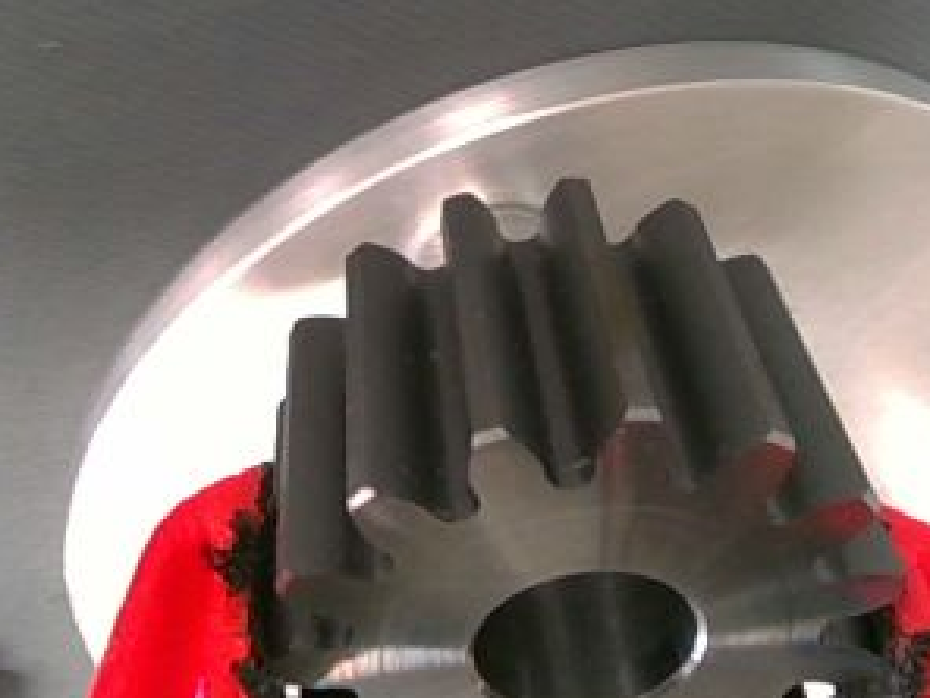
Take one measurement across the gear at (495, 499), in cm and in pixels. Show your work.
Physical size ≈ 3.7 cm
Endpoints: (281, 522), (856, 461)
Size in the image = √((856 − 281)² + (522 − 461)²) = 578 px
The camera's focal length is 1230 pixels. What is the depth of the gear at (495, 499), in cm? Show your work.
Depth = focal length × physical size / size in the image = 1230 × 3.7 / 578 = 7.9 cm
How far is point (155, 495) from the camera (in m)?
0.141
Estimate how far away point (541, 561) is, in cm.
7.7
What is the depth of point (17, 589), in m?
0.155
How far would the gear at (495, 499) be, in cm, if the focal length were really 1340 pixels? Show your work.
Depth = focal length × physical size / size in the image = 1340 × 3.7 / 578 = 8.6 cm
